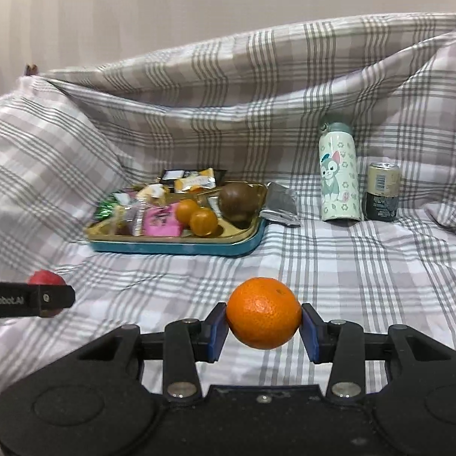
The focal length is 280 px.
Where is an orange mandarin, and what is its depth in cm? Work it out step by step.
Pixel: (263, 314)
Endpoints: (232, 333), (293, 293)
Size in the image = sqrt((293 - 232)**2 + (333 - 293)**2) = 73 px
Physical size ~ 3.4 cm
Depth = focal length * physical size / size in the image = 280 * 3.4 / 73 = 13.0 cm
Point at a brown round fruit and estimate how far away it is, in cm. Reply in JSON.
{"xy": [238, 199], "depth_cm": 40.0}
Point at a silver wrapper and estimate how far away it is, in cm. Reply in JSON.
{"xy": [280, 206], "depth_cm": 44.3}
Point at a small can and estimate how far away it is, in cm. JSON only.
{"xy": [382, 191], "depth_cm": 41.7}
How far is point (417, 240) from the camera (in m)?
0.36
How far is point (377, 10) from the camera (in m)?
0.33
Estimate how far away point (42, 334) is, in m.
0.24
